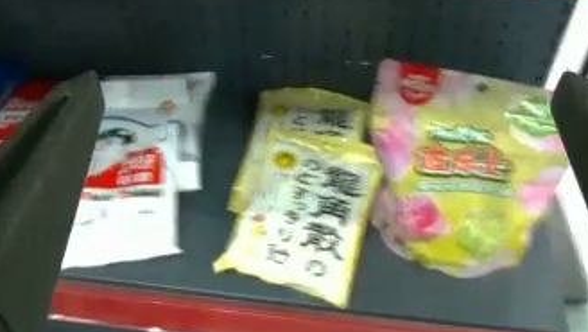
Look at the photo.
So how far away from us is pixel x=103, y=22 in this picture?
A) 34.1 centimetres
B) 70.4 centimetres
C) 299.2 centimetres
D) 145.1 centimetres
B
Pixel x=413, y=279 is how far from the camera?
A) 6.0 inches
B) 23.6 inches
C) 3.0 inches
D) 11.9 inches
B
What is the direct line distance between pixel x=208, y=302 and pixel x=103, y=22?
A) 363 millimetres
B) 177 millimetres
A
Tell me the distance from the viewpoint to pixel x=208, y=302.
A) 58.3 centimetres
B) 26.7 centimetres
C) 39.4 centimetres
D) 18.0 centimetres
A
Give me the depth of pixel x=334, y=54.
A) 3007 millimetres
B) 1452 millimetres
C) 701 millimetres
C
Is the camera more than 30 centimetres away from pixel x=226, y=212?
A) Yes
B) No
A
